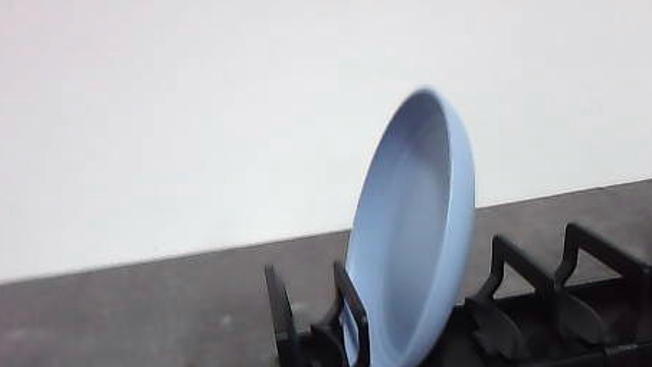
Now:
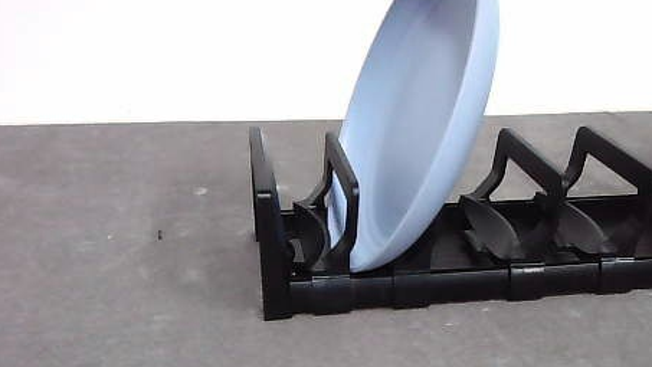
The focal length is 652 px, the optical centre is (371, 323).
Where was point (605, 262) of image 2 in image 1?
[608, 351]
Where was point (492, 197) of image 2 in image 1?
[496, 296]
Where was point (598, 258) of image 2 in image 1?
[601, 347]
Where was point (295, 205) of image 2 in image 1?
[312, 327]
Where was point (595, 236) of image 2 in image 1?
[596, 326]
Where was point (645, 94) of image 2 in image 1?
[634, 168]
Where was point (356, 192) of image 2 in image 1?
[364, 319]
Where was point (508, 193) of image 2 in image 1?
[510, 291]
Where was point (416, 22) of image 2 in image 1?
[403, 155]
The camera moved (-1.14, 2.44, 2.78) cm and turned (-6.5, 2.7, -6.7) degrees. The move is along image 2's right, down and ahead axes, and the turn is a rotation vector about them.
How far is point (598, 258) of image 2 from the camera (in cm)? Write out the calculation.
In image 1: (601, 347)
Lens distortion: small
Corrected for the turn = (601, 347) rotated by (6.5, -2.7, 6.7) degrees = (567, 298)
Shift in y = 298 − 258 = 40 px
Pixels from centre = 298 − 323 = -25 px
Depth = (focal length × move down − pixels from centre × move ahead) / shift = (652 × 2.44 − (-25) × 2.78) / 40 = (1590.88 − (-69.5)) / 40 = 1660.38 / 40 = 41.5 cm
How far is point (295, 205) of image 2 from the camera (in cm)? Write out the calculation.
In image 1: (312, 327)
Lens distortion: small
Corrected for the turn = (312, 327) rotated by (6.5, -2.7, 6.7) degrees = (285, 244)
Shift in y = 244 − 205 = 39 px
Pixels from centre = 244 − 323 = -79 px
Depth = (focal length × move down − pixels from centre × move ahead) / shift = (652 × 2.44 − (-79) × 2.78) / 39 = (1590.88 − (-219.62)) / 39 = 1810.5 / 39 = 46.4 cm
